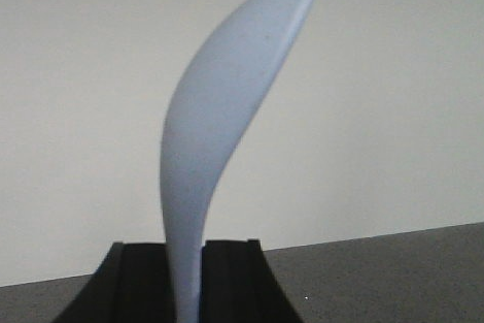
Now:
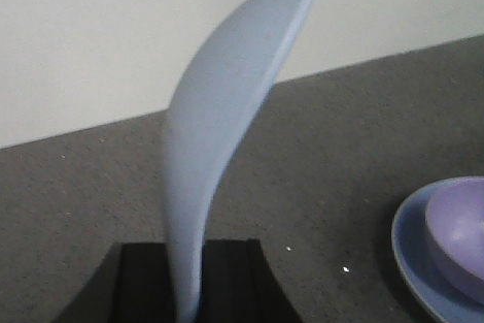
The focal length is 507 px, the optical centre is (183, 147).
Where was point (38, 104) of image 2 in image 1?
hidden
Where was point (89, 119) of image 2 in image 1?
hidden
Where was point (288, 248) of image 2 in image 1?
out of view
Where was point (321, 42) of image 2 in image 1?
[451, 200]
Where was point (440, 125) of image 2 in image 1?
out of view
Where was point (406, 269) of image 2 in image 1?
out of view
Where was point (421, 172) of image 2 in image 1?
out of view
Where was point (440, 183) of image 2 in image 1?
out of view
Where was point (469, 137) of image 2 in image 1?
out of view
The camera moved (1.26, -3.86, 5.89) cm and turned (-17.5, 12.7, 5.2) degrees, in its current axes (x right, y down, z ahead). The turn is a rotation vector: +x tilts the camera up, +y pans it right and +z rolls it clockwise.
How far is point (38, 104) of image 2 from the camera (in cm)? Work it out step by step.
In image 1: hidden, so can't triangulate
Depth ≈ 63.2 cm
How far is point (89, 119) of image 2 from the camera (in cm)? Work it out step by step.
In image 1: hidden, so can't triangulate
Depth ≈ 67.1 cm
